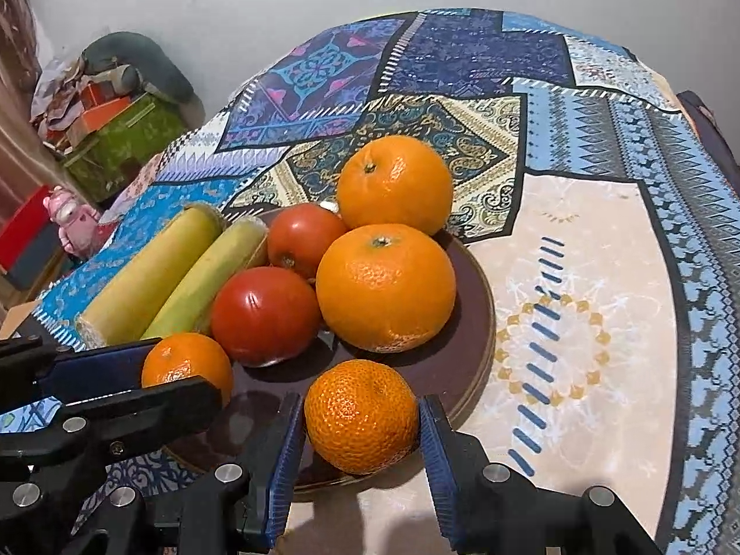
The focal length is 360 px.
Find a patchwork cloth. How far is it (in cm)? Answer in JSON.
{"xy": [651, 370], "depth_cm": 10.8}
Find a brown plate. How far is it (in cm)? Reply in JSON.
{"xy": [450, 367], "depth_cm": 15.2}
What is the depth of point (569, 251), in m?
0.165
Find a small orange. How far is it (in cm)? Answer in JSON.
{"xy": [360, 406], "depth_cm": 10.2}
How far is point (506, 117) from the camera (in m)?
0.260
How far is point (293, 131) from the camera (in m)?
0.363
